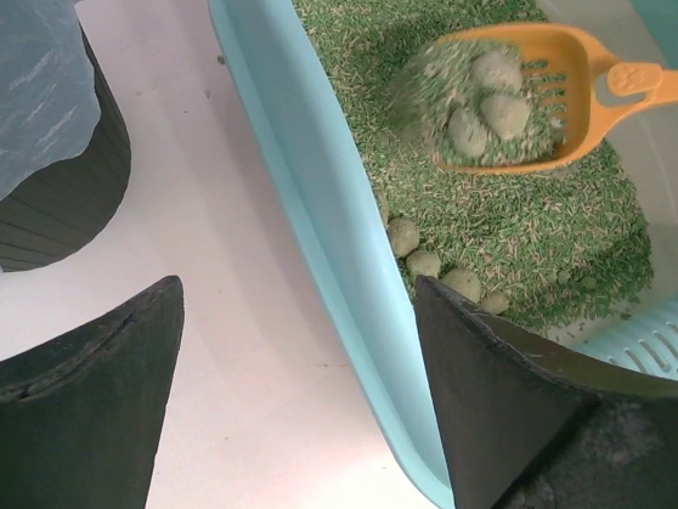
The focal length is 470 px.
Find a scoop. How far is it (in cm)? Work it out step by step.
Location: (564, 57)
Edges: (564, 25), (568, 163)
Apparent size = √((568 - 564)² + (163 - 25)²) = 138 px
Physical size ≈ 8.9 cm
Distance from the camera = focal length · physical size / apparent size = 470 · 8.9 / 138 = 30.3 cm
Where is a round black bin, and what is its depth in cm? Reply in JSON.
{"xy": [65, 203], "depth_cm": 28.8}
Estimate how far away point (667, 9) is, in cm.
33.5
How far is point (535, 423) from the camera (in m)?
0.073
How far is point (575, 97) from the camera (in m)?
0.307
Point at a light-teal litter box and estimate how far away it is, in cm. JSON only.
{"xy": [314, 160], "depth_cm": 27.5}
